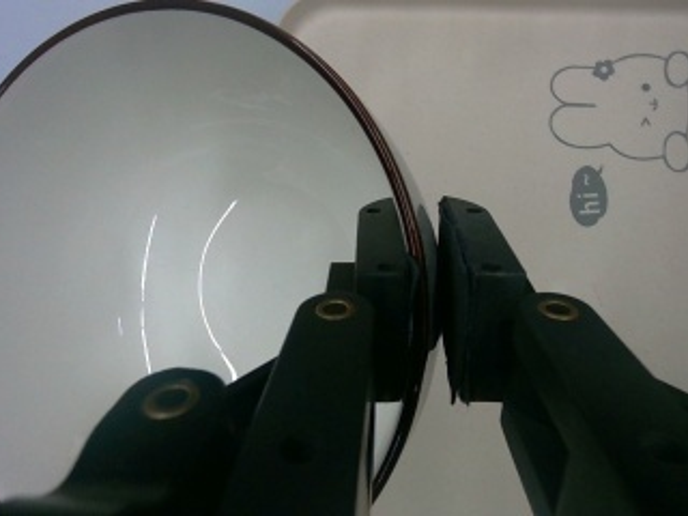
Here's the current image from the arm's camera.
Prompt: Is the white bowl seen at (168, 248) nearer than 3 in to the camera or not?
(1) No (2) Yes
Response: (1) No

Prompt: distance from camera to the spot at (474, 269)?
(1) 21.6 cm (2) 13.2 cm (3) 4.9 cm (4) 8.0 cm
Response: (4) 8.0 cm

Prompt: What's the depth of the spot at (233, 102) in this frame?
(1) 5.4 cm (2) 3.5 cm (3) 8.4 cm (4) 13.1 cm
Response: (4) 13.1 cm

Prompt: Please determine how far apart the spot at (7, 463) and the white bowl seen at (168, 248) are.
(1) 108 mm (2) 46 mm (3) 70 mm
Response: (3) 70 mm

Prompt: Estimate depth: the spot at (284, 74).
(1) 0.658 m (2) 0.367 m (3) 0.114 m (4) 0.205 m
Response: (3) 0.114 m

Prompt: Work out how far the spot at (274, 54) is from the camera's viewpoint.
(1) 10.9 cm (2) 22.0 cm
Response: (1) 10.9 cm

